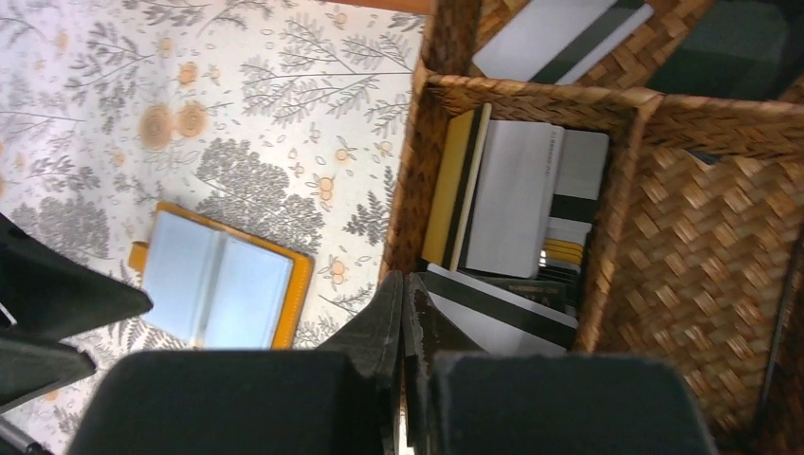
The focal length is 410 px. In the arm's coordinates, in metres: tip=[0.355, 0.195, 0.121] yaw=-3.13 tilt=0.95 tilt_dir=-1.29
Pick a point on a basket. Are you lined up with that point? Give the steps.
Basket: pixel (699, 220)
Going straight down, the gripper lands at: (450, 271)
Gap right in the image ≈ 0.121 m
Gap up in the image ≈ 0.026 m
Image right, in the arm's axes = (cos(yaw), sin(yaw)) = (cos(-3.13), sin(-3.13)) = (-1.000, -0.012)
Image up, in the arm's axes = (-sin(yaw), cos(yaw)) = (0.012, -1.000)
Move = gap right × image right + gap up × image up = 0.121 × (-1.000, -0.012) + 0.026 × (0.012, -1.000) = (-0.121, -0.027) m
New position = tip + move = (0.355, 0.195) + (-0.121, -0.027) = (0.234, 0.168) m
Distance to move = √((-0.121)² + (-0.027)²) = 0.124 m
Lined up (within 0.02 m)? 0.124 ≥ 0.02, so no
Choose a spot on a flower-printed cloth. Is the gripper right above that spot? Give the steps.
Flower-printed cloth: pixel (219, 106)
Going straight down, the gripper lands at: (450, 271)
Gap right in the image ≈ -0.201 m
Gap up in the image ≈ 0.126 m
Image right, in the arm's axes = (cos(yaw), sin(yaw)) = (cos(-3.13), sin(-3.13)) = (-1.000, -0.012)
Image up, in the arm's axes = (-sin(yaw), cos(yaw)) = (0.012, -1.000)
Move = gap right × image right + gap up × image up = -0.201 × (-1.000, -0.012) + 0.126 × (0.012, -1.000) = (0.203, -0.124) m
New position = tip + move = (0.355, 0.195) + (0.203, -0.124) = (0.558, 0.071) m
Distance to move = √(0.203² + (-0.124)²) = 0.238 m
Lined up (within 0.02 m)? 0.238 ≥ 0.02, so no
